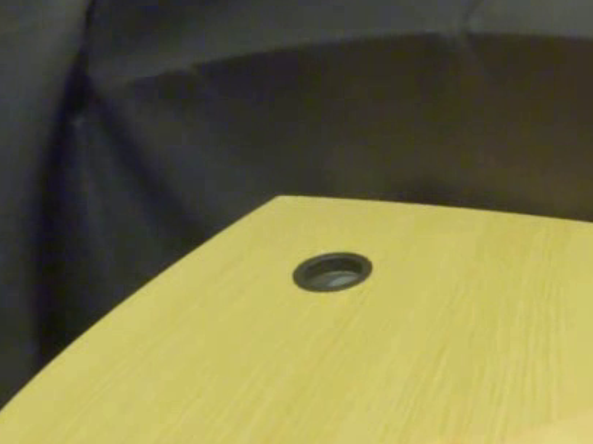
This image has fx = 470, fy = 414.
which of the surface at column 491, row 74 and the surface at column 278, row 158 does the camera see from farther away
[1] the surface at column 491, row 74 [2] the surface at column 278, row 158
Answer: 2
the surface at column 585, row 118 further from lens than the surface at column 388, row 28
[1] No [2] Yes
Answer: 1
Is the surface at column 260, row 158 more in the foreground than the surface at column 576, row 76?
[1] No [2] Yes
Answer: 1
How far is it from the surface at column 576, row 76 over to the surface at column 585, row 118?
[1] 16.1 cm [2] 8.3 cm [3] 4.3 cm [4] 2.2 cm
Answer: 3
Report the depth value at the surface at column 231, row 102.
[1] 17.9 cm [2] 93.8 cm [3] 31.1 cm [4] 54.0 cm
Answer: 4
